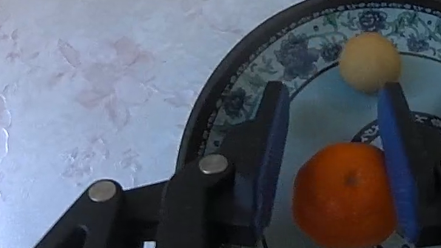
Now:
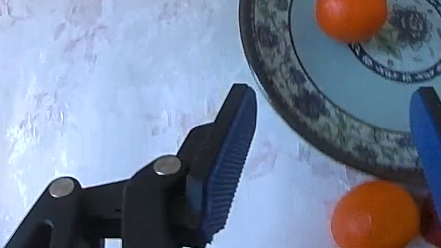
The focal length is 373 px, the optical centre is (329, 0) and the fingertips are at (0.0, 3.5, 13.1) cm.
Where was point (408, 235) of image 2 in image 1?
out of view
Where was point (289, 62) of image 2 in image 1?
out of view
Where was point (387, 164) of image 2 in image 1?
out of view
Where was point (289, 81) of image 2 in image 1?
out of view
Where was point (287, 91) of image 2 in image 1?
out of view
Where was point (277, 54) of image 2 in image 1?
out of view
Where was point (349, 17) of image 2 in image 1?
[348, 219]
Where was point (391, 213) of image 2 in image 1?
out of view
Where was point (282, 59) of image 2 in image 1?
out of view
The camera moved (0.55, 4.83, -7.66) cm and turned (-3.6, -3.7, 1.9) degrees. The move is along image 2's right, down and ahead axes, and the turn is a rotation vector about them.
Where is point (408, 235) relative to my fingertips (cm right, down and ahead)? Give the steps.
In image 1: out of view, so can't triangulate
Depth ≈ 11.6 cm
Right of the camera ≈ 2.9 cm
Down from the camera ≈ 8.7 cm
Offset = (right, down, depth) - fingertips = (2.9, 8.7, 11.6) - (0.0, 3.5, 13.1) = (2.9, 5.2, -1.5) cm
Would closing now pinch that exact spot? no
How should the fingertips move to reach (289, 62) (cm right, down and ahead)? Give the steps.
In image 1: out of view, so can't triangulate
Depth ≈ 17.5 cm
Right of the camera = (x - centre x) × depth / focal length = (289 - 329) × 17.5 / 373 = -1.9 cm
Down from the camera = (y - centre y) × depth / focal length = (62 - 0) × 17.5 / 373 = 2.9 cm
Offset = (right, down, depth) - fingertips = (-1.9, 2.9, 17.5) - (0.0, 3.5, 13.1) = (-1.9, -0.6, 4.4) cm
Would closing now pinch that exact spot? no
